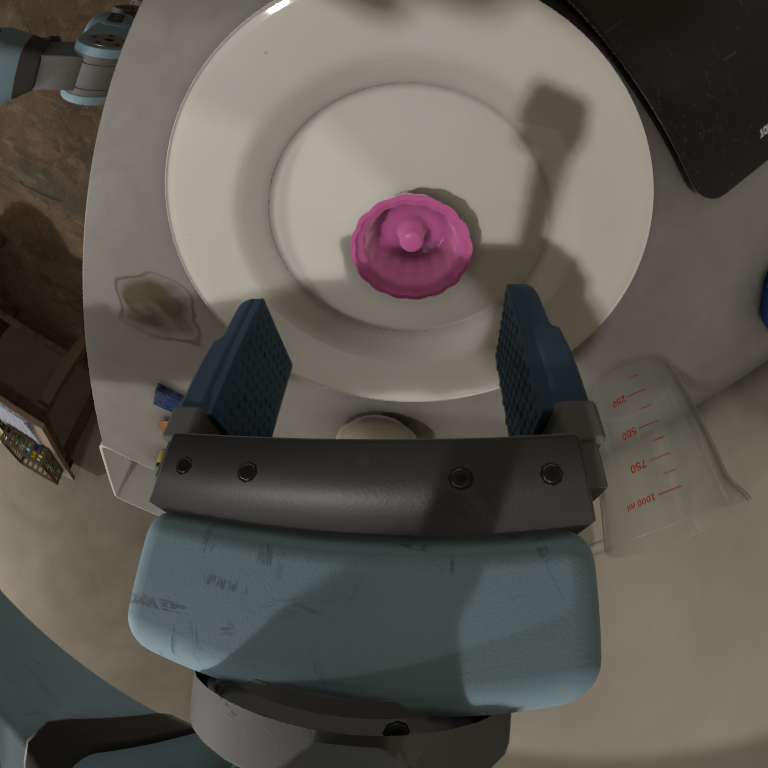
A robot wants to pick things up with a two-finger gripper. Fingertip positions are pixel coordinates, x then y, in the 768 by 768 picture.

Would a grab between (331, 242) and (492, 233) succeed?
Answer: Yes

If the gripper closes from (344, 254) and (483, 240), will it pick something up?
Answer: Yes

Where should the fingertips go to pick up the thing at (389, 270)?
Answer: [[336, 233], [485, 235]]

